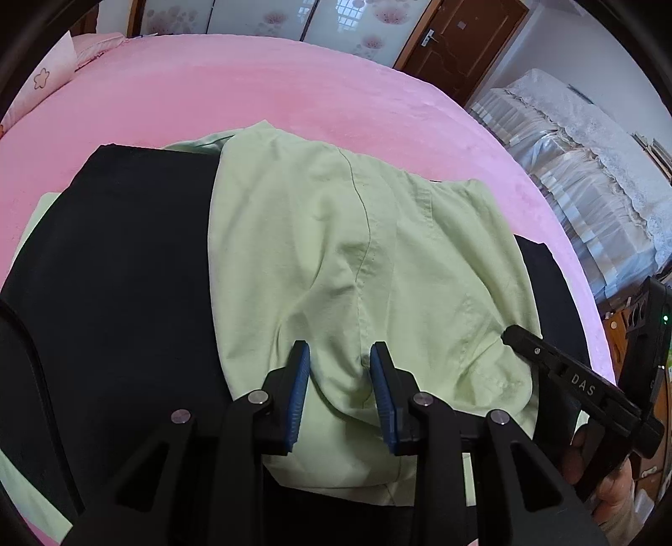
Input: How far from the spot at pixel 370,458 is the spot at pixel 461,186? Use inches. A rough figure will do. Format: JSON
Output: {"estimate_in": 9}
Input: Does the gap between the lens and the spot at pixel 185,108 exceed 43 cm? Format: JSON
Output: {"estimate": false}
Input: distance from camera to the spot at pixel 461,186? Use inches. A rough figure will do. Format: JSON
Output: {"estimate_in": 8}
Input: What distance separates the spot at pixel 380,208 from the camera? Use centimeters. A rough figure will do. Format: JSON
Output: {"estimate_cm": 16}
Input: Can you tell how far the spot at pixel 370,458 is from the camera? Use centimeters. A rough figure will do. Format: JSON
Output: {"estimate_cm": 9}
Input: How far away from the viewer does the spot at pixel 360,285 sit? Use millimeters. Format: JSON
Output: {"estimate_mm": 128}
